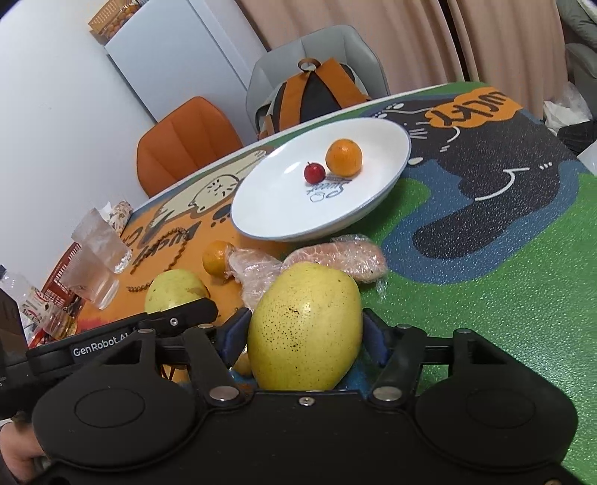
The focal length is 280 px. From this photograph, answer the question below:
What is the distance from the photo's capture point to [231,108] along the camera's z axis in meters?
1.07

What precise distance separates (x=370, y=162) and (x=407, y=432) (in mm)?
290

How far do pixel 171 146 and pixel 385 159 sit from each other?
1.09 m

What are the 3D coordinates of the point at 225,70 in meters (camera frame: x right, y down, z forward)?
(-0.333, -0.724, 0.948)

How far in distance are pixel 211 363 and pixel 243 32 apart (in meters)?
1.44

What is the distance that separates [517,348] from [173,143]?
128.1cm

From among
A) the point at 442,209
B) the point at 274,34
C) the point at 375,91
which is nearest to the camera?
the point at 442,209

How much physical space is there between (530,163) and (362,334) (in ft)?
0.80

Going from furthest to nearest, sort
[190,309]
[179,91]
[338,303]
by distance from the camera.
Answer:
[179,91] → [190,309] → [338,303]

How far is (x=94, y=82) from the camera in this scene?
0.80 m

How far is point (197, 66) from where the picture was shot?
927mm

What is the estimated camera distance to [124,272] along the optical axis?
451 mm

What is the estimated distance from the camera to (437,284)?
0.18 metres

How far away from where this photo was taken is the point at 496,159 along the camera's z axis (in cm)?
22.7

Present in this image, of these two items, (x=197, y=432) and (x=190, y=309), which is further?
(x=190, y=309)

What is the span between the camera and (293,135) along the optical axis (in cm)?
49.7

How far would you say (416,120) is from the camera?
34.2cm

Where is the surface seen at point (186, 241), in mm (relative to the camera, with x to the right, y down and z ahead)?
(-183, -7, 399)

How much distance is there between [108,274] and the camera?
410mm

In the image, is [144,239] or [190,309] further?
[144,239]

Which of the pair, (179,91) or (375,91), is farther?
(179,91)

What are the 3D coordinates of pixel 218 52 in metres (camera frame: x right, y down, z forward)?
(-0.355, -0.786, 0.887)
